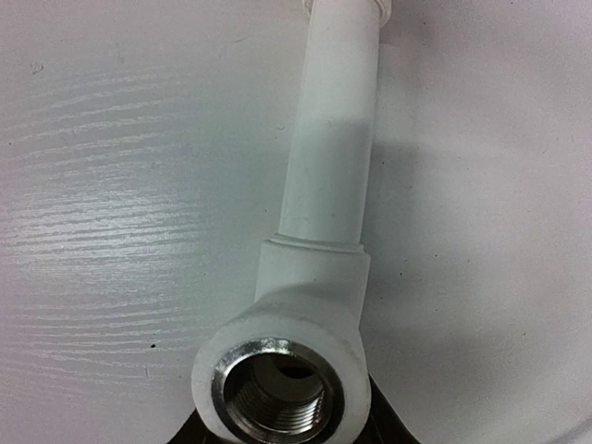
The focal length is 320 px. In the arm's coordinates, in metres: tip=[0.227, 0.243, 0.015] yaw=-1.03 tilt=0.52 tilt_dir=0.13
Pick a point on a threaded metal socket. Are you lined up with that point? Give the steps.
Threaded metal socket: at (276, 388)
Where the gripper would land: (283, 358)
Offset right in the picture ≈ -0.010 m
Offset up in the picture ≈ 0.009 m (as if seen from straight overhead; perspective puts the point's pixel below the landing spot)
Picture right, in the arm's axes = (cos(yaw), sin(yaw)) = (cos(-1.03), sin(-1.03)) = (0.515, -0.857)
Picture up, in the arm's axes = (-sin(yaw), cos(yaw)) = (0.857, 0.515)
Move = offset right · picture right + offset up · picture up = -0.010 · (0.515, -0.857) + 0.009 · (0.857, 0.515) = (0.003, 0.013) m
Goal = tip + move = (0.227, 0.243) + (0.003, 0.013) = (0.230, 0.256) m
Length of the move = √(0.003² + 0.013²) = 0.013 m
Lined up (within 0.02 m)? 0.013 < 0.02, so yes
